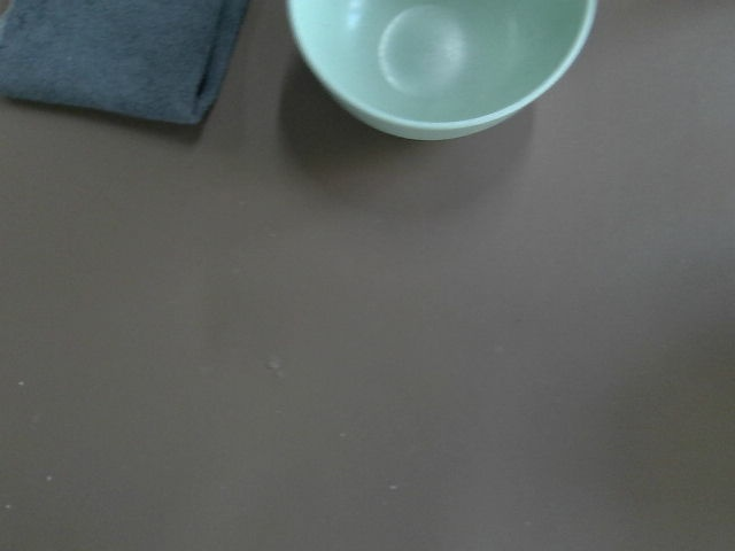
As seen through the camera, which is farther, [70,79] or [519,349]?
[70,79]

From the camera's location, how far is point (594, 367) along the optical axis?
0.26m

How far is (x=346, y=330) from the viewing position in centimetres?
26.7

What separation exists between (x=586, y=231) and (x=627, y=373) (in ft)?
0.24

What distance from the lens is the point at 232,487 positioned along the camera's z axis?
25.8 cm

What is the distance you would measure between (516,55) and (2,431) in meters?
0.32

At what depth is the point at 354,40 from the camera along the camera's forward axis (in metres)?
0.27

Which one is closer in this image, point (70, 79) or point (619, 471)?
point (619, 471)

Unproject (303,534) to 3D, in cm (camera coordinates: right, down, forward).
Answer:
(-3.1, 12.5, 25.3)

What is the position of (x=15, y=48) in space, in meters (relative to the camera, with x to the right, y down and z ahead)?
(-0.194, -0.124, 0.290)

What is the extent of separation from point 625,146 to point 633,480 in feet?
0.55

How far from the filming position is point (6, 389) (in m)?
0.27

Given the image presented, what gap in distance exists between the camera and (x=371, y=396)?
0.26 metres

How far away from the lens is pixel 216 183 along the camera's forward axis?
11.03 inches

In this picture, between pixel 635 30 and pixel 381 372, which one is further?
pixel 635 30

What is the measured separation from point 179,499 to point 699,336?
266 millimetres

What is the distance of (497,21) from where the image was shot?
277 millimetres

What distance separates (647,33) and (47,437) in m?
0.38

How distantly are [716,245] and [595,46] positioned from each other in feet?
0.40

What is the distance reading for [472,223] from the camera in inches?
10.71

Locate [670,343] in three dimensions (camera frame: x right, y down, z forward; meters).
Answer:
(0.148, 0.034, 0.260)
